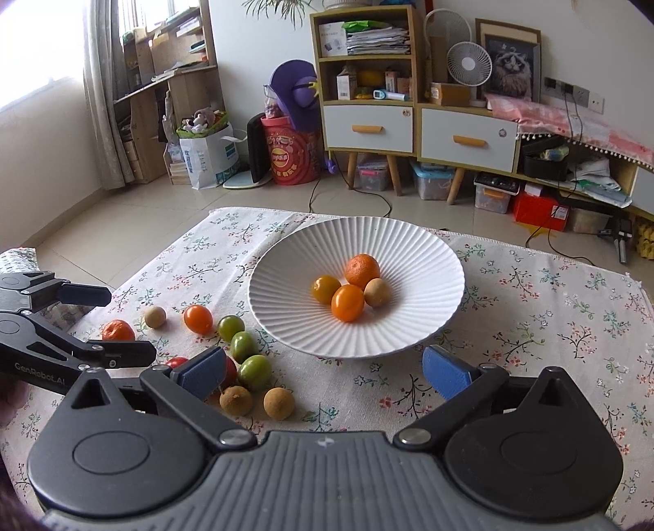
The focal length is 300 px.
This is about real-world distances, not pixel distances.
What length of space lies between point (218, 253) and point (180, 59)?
6.550ft

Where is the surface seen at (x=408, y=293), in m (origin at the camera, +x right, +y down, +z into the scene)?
(0.084, 0.016, 0.296)

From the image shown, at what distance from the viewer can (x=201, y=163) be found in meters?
1.472

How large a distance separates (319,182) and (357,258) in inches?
46.16

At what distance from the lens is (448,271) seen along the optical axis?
28.2cm

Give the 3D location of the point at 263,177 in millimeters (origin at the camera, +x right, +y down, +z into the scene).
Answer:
(-311, -508, 1474)

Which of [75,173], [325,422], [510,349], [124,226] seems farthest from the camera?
[75,173]

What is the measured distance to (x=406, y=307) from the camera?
0.281 meters

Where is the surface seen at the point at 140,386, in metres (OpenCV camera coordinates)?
(-0.056, 0.033, 0.076)

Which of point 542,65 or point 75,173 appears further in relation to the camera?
point 75,173

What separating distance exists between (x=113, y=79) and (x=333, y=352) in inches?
97.92

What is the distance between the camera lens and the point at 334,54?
949 millimetres

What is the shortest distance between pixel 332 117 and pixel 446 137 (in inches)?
17.84

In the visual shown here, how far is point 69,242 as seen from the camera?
4.501 ft

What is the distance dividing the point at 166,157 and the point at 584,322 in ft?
6.812

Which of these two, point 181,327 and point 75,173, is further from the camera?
point 75,173

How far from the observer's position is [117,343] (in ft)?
0.511

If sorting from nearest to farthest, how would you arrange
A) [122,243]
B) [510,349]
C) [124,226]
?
1. [510,349]
2. [122,243]
3. [124,226]

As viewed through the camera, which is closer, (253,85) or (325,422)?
(325,422)

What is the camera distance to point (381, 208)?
1.166m

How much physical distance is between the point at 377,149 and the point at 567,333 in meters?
1.041

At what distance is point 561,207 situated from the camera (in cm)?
88.5

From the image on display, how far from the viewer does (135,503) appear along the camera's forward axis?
0.032 m
